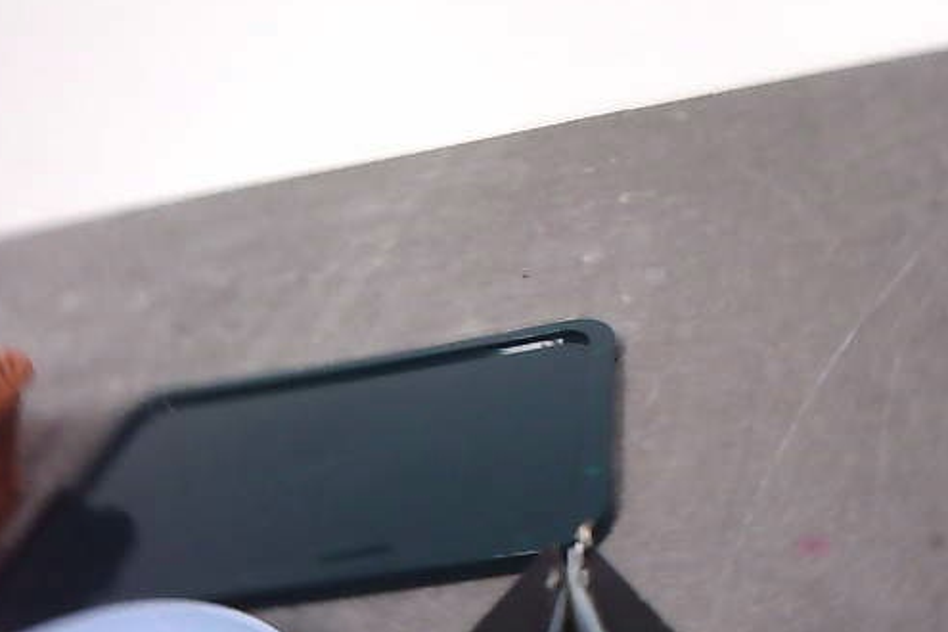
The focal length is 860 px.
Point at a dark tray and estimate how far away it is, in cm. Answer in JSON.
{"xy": [364, 464], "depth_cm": 37.2}
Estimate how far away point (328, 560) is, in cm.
32.8
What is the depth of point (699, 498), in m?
0.318
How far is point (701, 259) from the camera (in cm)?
47.3
